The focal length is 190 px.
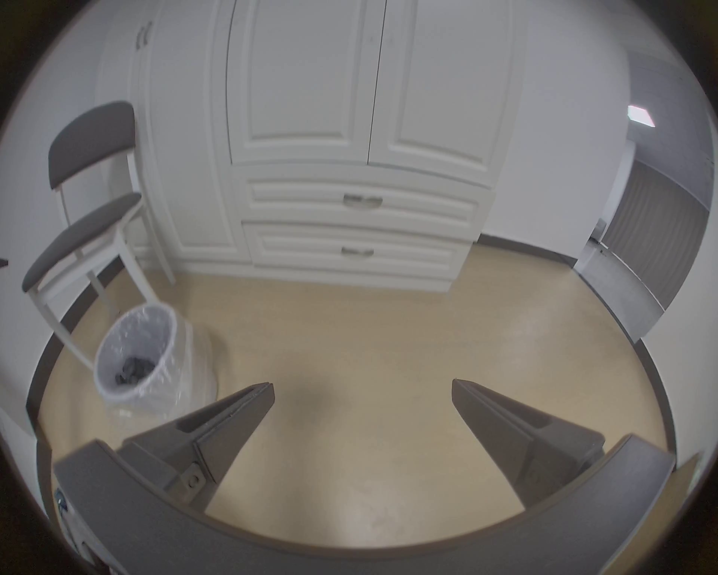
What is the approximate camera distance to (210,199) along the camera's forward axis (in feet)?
1.688

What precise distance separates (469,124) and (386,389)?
0.743 m

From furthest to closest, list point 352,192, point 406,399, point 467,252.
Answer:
point 467,252, point 352,192, point 406,399

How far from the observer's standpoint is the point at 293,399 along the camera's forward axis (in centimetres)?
42.7

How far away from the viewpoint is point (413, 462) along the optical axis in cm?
33.6

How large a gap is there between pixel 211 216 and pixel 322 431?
745 millimetres

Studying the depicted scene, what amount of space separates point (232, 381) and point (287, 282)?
426mm

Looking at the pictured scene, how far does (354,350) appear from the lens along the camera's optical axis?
0.554 metres

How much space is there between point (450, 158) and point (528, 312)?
80.0cm

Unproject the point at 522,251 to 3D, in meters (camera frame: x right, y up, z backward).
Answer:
(1.281, 0.288, -1.238)

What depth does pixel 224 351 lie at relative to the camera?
1.616 ft

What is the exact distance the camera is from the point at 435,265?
2.256 feet

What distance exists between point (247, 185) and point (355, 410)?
684 millimetres

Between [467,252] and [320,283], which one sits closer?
[467,252]

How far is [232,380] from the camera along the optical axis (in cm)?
43.4

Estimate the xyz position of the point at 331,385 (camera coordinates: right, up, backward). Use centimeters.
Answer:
(-7.2, -25.0, -46.8)

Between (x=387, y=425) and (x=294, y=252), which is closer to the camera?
(x=387, y=425)

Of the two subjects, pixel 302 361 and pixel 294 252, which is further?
pixel 294 252

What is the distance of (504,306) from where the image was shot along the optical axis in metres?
0.768

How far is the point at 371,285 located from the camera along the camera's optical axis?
0.775m

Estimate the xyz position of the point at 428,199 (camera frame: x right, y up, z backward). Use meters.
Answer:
(0.200, 0.257, -0.516)

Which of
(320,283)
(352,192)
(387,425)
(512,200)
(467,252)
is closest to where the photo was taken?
(387,425)

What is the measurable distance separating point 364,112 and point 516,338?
91.9cm
